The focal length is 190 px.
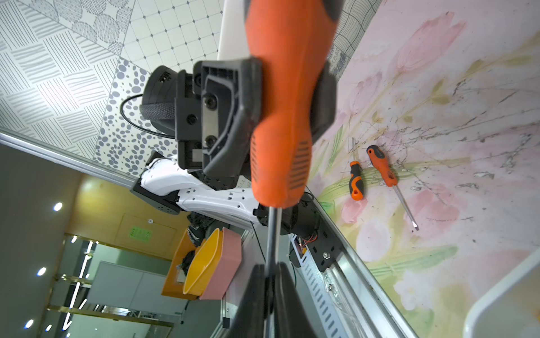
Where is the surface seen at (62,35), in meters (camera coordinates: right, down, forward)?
(-0.532, -0.313, 0.488)

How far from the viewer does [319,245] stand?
40.6 cm

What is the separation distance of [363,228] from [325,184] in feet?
0.509

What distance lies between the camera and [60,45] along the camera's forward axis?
0.495 meters

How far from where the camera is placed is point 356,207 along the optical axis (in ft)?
1.224

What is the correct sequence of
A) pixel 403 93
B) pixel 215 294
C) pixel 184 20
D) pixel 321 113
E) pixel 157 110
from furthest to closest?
pixel 215 294
pixel 184 20
pixel 403 93
pixel 157 110
pixel 321 113

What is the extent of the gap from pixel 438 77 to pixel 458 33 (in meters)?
0.076

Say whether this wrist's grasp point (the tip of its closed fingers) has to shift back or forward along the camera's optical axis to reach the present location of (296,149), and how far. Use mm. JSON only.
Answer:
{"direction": "back", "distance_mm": 33}

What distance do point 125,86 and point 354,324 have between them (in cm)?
76.0

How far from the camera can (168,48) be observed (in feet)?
1.788

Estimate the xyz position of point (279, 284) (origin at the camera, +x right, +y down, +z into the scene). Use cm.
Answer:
(0.5, 4.5, 7.7)

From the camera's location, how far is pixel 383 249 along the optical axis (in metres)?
0.298

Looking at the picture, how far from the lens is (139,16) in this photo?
50.5cm

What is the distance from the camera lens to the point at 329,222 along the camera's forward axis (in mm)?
420

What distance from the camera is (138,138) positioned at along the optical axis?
0.619 meters

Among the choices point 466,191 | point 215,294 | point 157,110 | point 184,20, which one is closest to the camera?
point 157,110

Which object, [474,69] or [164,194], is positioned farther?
[164,194]

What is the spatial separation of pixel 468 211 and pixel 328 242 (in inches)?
8.78

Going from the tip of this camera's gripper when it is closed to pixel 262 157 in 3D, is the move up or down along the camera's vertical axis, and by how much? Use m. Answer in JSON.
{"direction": "up", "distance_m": 0.053}

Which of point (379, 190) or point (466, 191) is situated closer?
point (466, 191)

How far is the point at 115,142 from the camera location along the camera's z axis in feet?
2.009

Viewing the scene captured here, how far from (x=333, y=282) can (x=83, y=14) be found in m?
0.827

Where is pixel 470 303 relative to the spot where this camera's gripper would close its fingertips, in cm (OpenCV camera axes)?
(21.4, 8.6, 10.5)

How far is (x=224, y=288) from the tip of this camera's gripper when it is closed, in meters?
0.796

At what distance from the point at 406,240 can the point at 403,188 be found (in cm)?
7.6

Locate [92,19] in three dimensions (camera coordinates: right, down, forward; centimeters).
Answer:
(-45.5, -35.1, 48.9)
